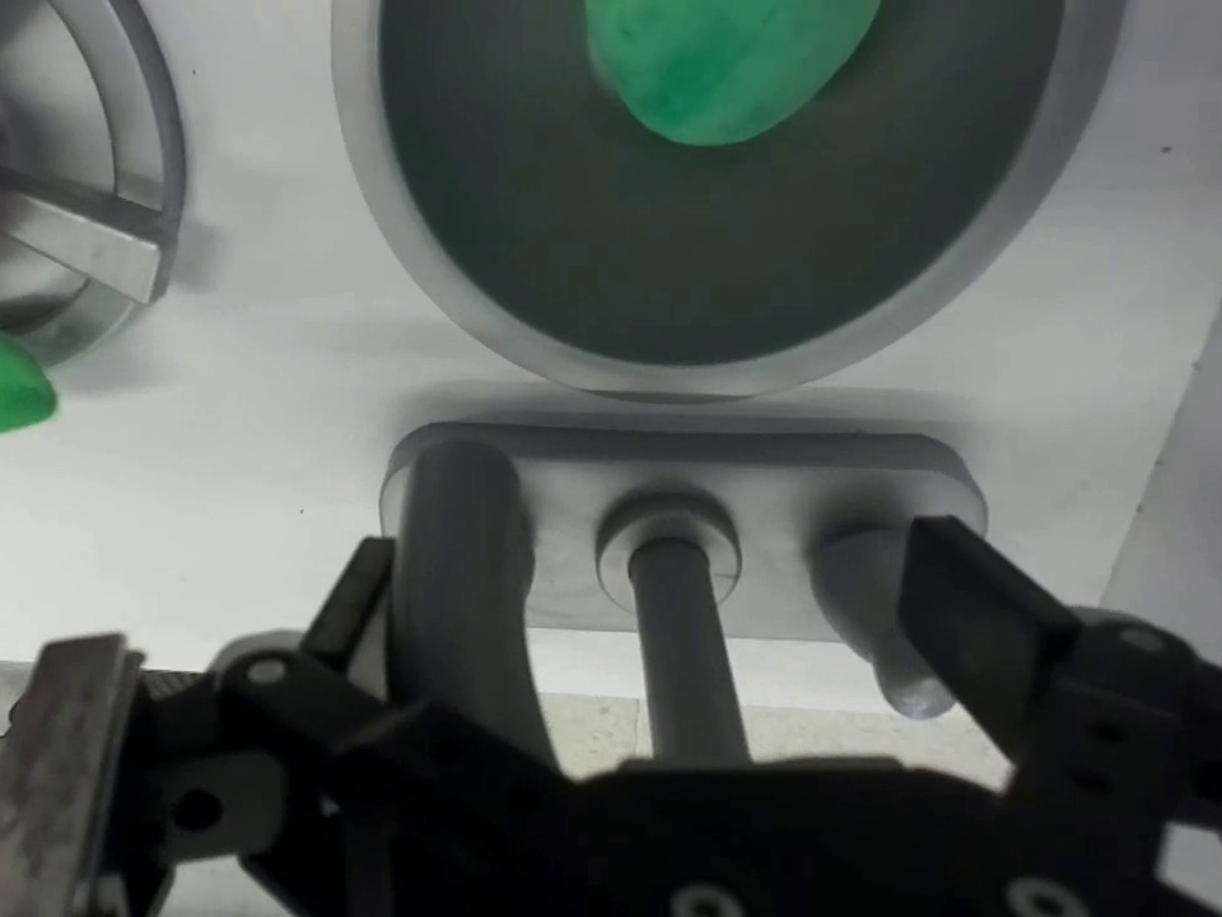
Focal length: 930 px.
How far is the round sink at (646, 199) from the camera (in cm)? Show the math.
Physical size ≈ 15.5 cm
Opposite edges: (365, 199), (1041, 199)
Size in the image = 1041 − 365 = 676 px
Distance from the camera = focal length × physical size / size in the image = 930 × 15.5 / 676 = 21.3 cm
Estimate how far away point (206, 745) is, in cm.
10.9
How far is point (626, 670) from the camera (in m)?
0.294
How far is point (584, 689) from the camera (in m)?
0.300
